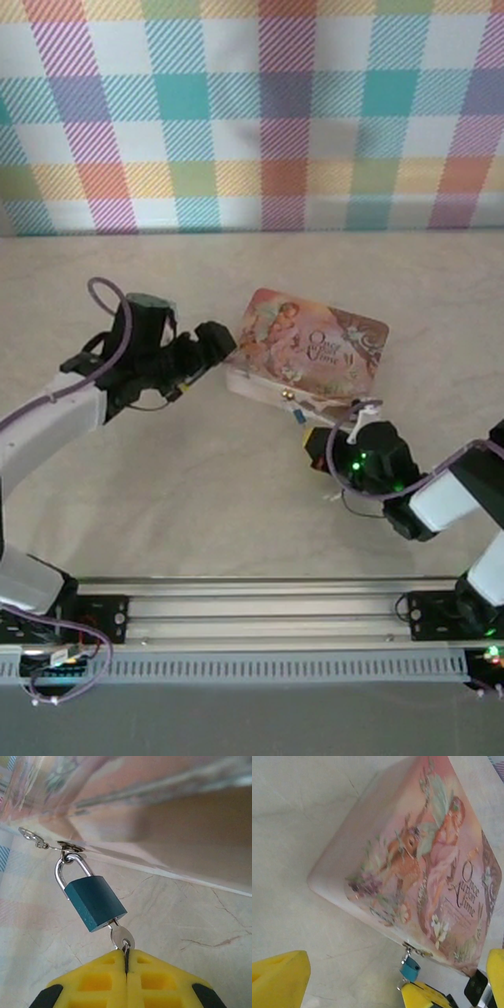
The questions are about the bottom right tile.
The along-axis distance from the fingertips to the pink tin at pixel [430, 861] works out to 118 mm.
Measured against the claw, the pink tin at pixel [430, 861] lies right.
